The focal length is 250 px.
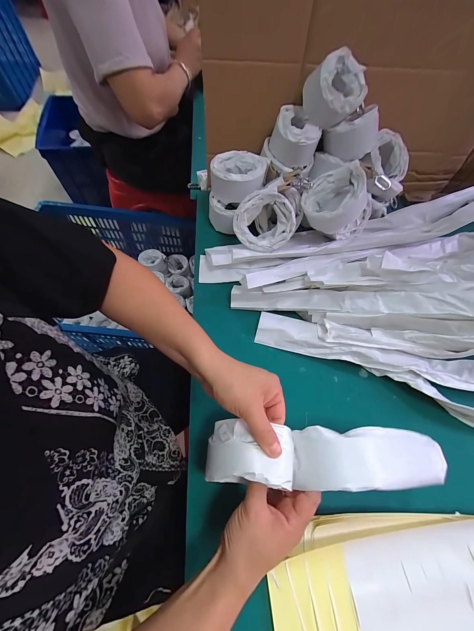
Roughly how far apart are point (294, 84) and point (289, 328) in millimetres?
472

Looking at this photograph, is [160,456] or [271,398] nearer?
[271,398]

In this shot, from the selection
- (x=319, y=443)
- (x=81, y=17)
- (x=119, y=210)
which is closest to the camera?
(x=319, y=443)

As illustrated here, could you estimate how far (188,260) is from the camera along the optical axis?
3.490 feet

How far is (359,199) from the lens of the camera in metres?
0.372

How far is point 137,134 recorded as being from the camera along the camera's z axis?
2.299 feet

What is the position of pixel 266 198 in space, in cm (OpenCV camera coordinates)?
(4.7, -18.4, 38.9)

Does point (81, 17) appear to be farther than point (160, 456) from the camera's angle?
Yes

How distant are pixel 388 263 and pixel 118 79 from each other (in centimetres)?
63.3

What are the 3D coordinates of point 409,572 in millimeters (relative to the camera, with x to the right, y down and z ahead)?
(203, 303, 290)

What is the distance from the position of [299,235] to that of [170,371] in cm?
56.0

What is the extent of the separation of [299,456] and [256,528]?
0.076m

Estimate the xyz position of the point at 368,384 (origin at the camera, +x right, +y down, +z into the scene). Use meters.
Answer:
(0.209, 0.110, 0.392)

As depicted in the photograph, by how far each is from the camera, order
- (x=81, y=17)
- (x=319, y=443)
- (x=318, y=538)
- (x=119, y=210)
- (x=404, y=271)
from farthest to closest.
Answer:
(x=119, y=210) > (x=81, y=17) > (x=404, y=271) > (x=318, y=538) > (x=319, y=443)

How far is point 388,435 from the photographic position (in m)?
0.275

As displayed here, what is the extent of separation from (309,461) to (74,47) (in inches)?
38.87

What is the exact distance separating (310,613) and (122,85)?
2.947 ft

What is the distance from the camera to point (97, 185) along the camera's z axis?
130.8cm

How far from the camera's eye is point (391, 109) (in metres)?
0.501

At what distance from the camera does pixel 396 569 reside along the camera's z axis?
291 millimetres

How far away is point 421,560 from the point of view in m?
0.297

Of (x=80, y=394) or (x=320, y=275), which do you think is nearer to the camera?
(x=80, y=394)

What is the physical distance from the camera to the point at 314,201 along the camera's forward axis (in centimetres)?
41.9
